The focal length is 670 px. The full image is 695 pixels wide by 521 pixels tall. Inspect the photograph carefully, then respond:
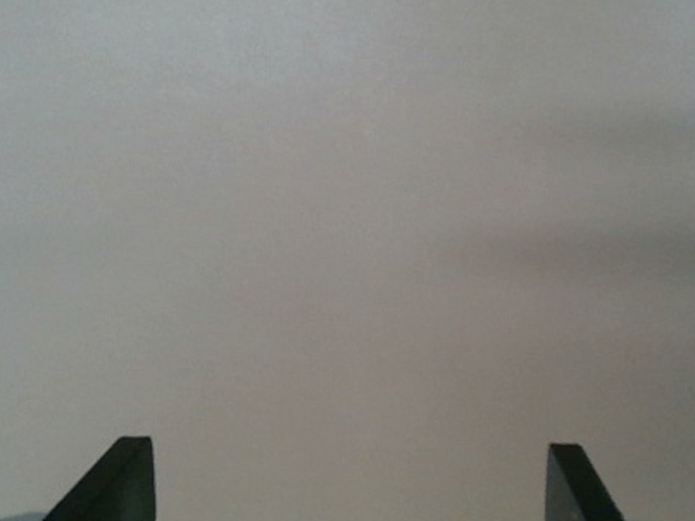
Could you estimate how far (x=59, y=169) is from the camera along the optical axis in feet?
1.96

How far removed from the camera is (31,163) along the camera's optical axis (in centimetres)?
60.0

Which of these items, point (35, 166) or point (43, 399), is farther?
point (43, 399)

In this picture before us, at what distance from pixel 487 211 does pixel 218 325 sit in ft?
0.86

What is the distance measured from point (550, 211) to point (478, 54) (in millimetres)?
142

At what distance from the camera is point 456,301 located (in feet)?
1.91

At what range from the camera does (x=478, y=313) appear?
0.58 m

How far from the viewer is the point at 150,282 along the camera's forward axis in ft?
2.03

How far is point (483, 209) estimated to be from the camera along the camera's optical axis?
554mm

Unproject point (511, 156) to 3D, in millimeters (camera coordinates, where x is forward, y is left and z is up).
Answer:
(538, -135, 86)

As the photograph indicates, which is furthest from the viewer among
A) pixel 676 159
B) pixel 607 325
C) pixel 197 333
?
pixel 197 333

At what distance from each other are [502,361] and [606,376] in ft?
0.30

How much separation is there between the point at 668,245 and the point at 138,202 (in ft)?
1.49

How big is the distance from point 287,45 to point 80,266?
0.906 feet

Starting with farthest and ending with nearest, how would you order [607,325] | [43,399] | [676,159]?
1. [43,399]
2. [607,325]
3. [676,159]

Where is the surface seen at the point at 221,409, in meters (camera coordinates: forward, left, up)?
(0.646, 0.117, -0.140)

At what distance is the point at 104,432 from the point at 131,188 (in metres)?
0.24

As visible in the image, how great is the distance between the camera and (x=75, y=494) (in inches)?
5.07

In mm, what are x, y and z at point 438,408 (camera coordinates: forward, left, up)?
(614, -84, -134)

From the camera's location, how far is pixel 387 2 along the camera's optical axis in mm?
517

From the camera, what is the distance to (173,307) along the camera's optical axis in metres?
0.62

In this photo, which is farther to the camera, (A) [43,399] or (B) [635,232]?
(A) [43,399]

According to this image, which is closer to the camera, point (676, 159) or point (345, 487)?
point (676, 159)
